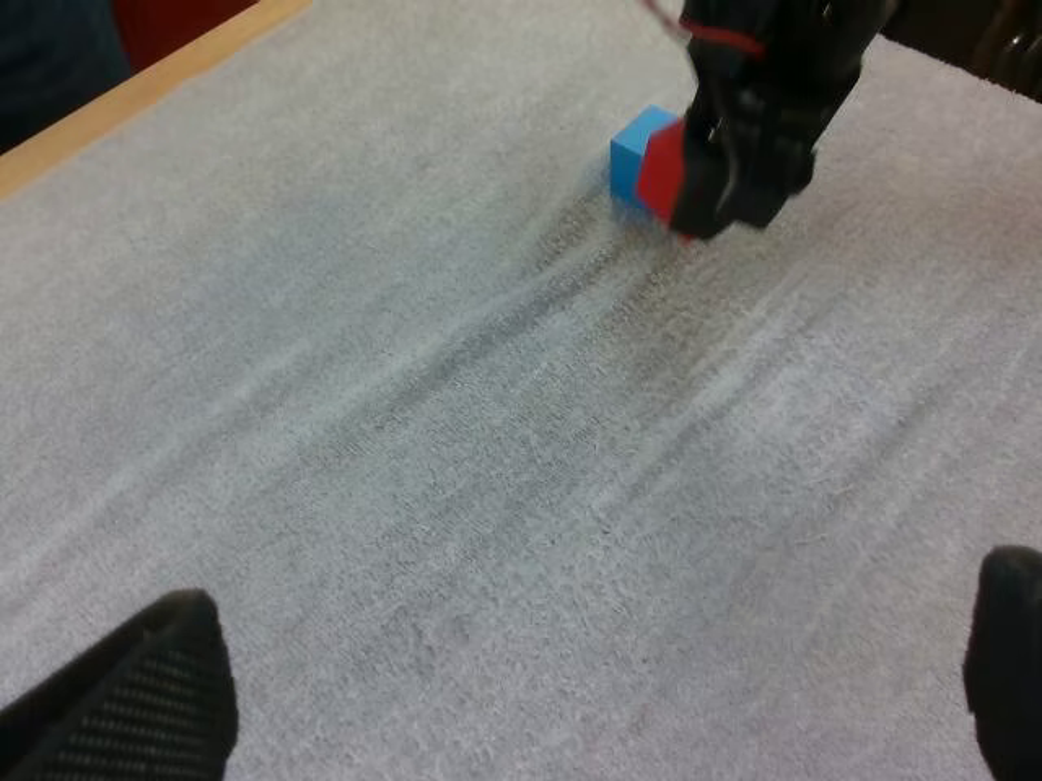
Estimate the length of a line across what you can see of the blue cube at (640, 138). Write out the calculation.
Physical size ≈ 5.5 cm
Edges: (619, 197), (652, 107)
Size in the image = √((652 − 619)² + (197 − 107)²) = 96 px
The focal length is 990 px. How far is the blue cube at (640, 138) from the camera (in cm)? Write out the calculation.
Distance from the camera = focal length × physical size / size in the image = 990 × 5.5 / 96 = 56.7 cm
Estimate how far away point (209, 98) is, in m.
0.684
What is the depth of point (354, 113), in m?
0.666
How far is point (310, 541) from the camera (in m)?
0.477
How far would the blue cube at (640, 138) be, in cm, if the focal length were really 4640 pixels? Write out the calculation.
Distance from the camera = focal length × physical size / size in the image = 4640 × 5.5 / 96 = 265.8 cm
